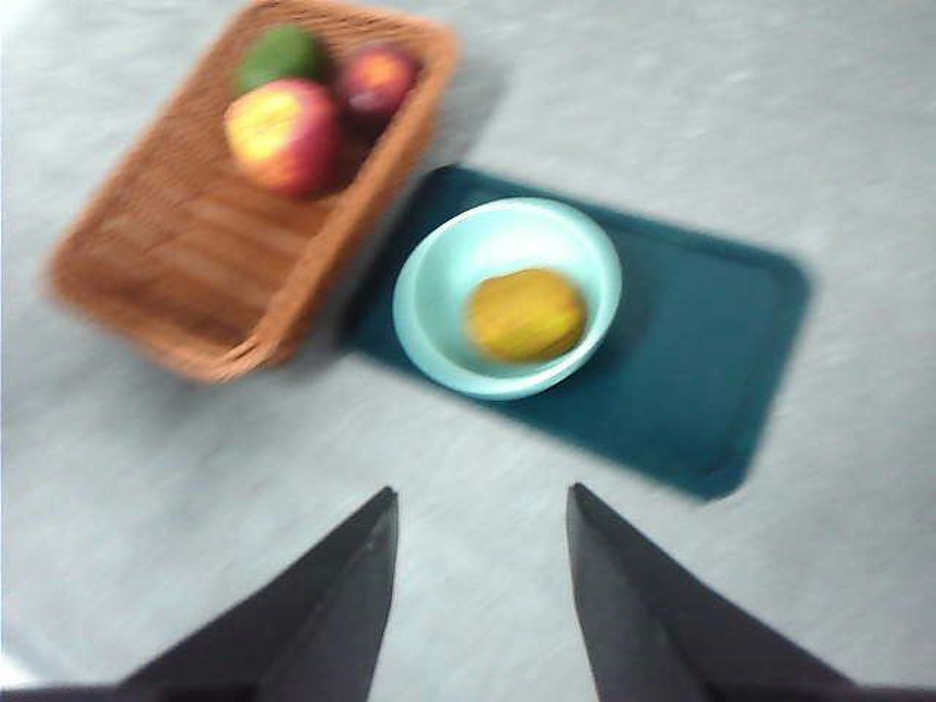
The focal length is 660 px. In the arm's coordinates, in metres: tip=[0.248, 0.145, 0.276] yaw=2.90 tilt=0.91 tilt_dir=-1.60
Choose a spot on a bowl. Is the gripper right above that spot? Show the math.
Bowl: pixel (497, 240)
Going straight down, the gripper lands at: (607, 644)
Error right in the picture ≈ -0.043 m
Error up in the picture ≈ 0.225 m
Picture right, in the arm's axes = (cos(yaw), sin(yaw)) = (cos(2.90), sin(2.90)) = (-0.971, 0.239)
Picture up, in the arm's axes = (-sin(yaw), cos(yaw)) = (-0.239, -0.971)
Move = error right · picture right + error up · picture up = -0.043 · (-0.971, 0.239) + 0.225 · (-0.239, -0.971) = (-0.012, -0.229) m
Goal = tip + move = (0.248, 0.145) + (-0.012, -0.229) = (0.236, -0.084) m
Length of the move = √((-0.012)² + (-0.229)²) = 0.229 m
Lined up (within 0.02 m)? 0.229 ≥ 0.02, so no
